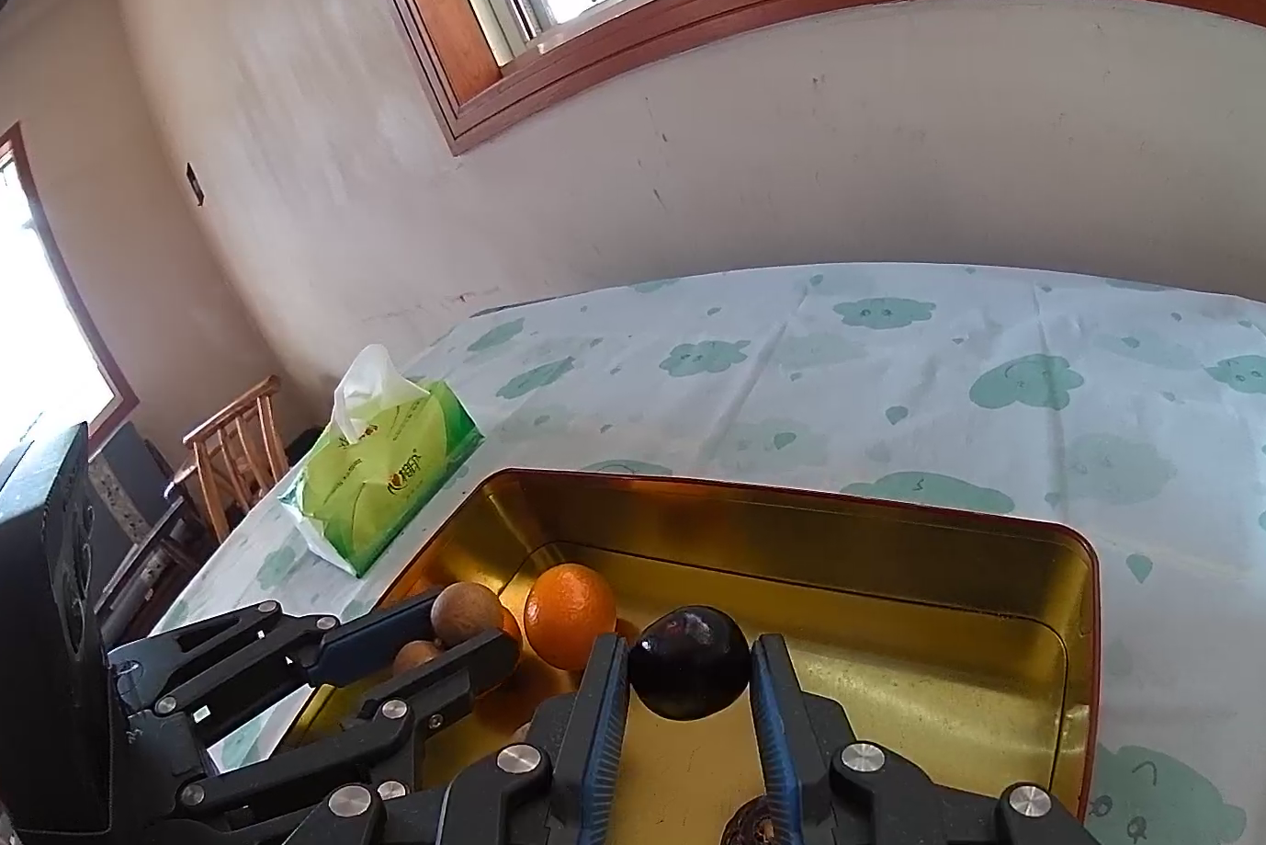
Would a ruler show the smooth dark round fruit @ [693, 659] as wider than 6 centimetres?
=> no
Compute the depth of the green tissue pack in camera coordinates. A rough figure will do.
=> 32 centimetres
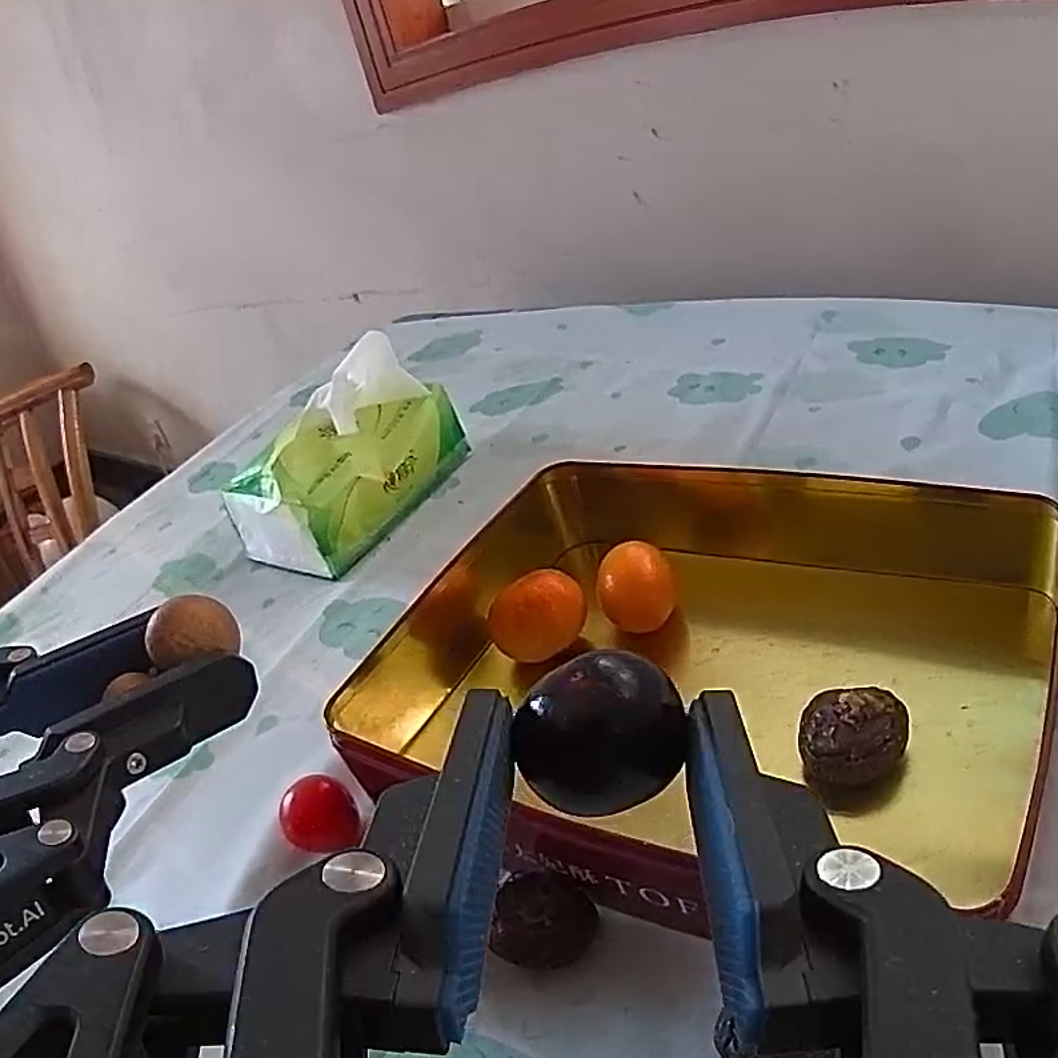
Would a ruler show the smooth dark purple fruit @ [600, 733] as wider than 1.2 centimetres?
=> yes
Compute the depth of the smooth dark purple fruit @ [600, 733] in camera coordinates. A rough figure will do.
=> 11 centimetres
